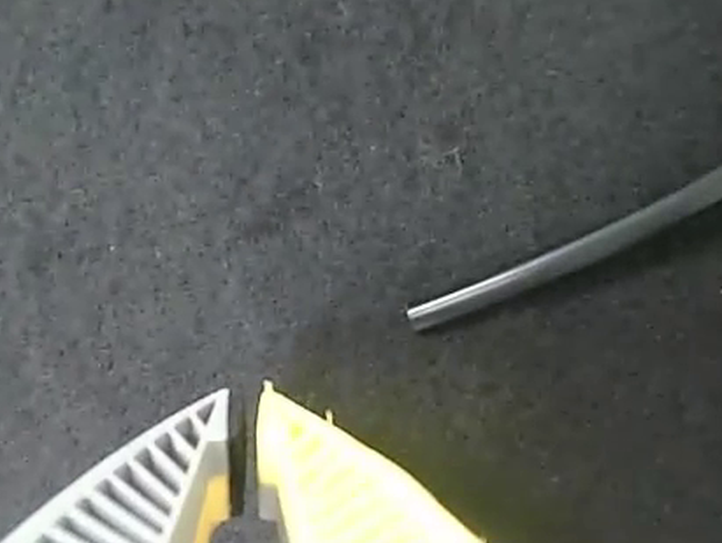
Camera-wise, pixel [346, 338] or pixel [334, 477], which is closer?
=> Pixel [334, 477].
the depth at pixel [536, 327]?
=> 13.5 cm.
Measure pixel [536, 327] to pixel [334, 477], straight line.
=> 4.7 cm.
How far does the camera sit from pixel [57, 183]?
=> 14.9 cm.
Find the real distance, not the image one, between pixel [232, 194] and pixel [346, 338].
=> 3.4 cm.
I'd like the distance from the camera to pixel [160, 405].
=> 14.2 cm.
